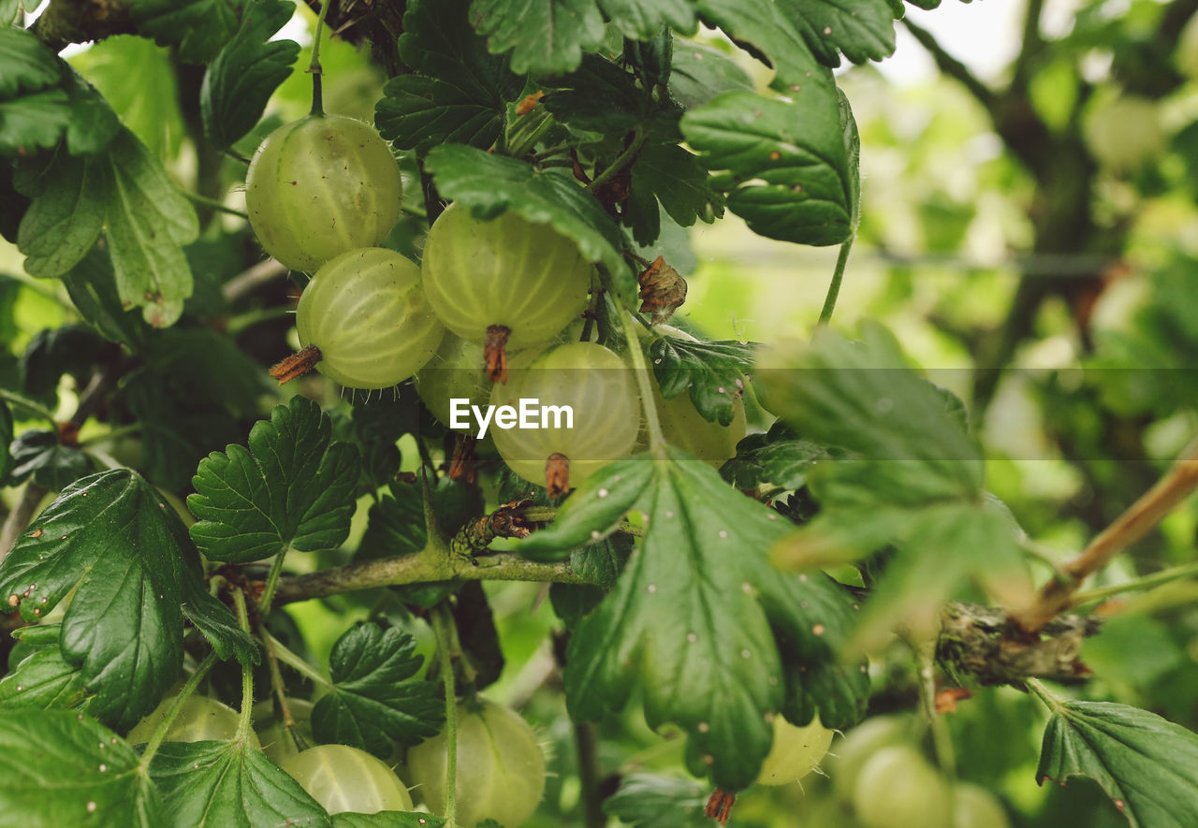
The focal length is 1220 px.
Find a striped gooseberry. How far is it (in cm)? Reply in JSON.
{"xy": [502, 281], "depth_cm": 12.6}
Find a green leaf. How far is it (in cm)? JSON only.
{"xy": [713, 628], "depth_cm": 11.4}
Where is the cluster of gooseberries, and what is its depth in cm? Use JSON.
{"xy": [447, 304], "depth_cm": 13.1}
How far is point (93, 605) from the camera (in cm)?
12.9
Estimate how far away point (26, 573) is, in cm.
13.1
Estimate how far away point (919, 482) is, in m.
0.104
